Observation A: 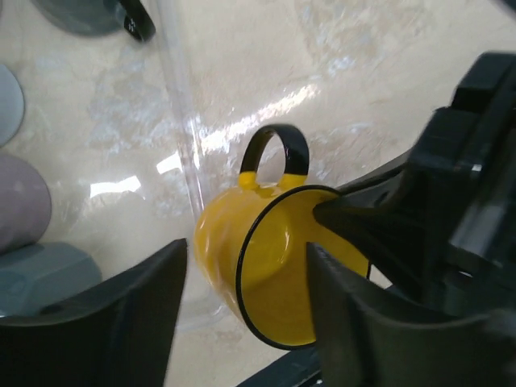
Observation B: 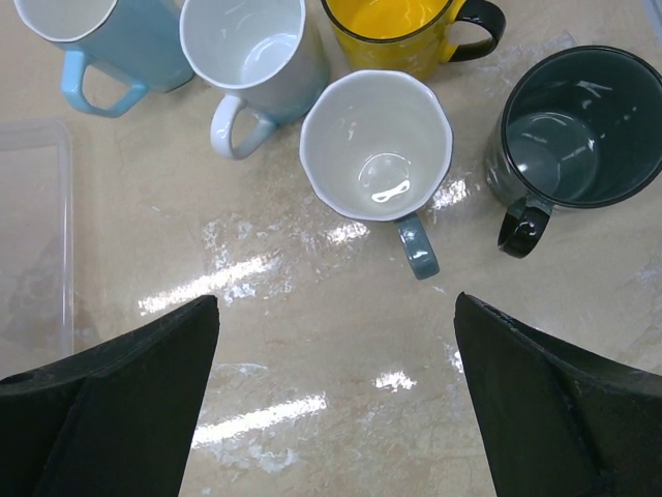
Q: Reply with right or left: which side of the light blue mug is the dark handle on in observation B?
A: right
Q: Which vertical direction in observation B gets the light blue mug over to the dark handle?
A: down
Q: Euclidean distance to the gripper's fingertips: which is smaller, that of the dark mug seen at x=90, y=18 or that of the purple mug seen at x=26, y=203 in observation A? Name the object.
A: the purple mug
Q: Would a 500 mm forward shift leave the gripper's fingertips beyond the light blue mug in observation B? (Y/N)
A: Y
